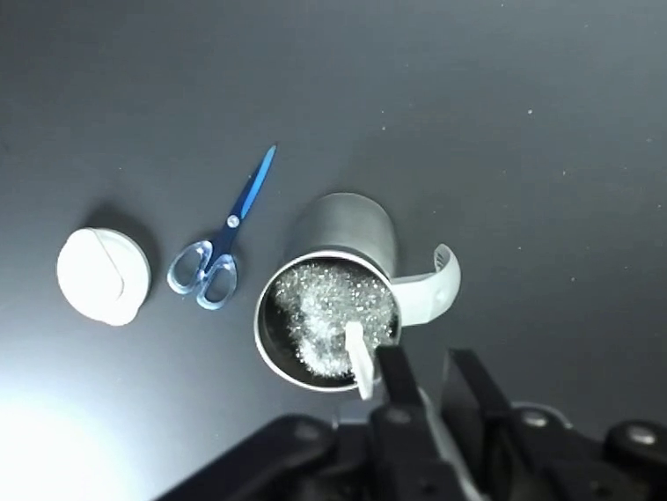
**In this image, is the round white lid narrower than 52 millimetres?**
nope

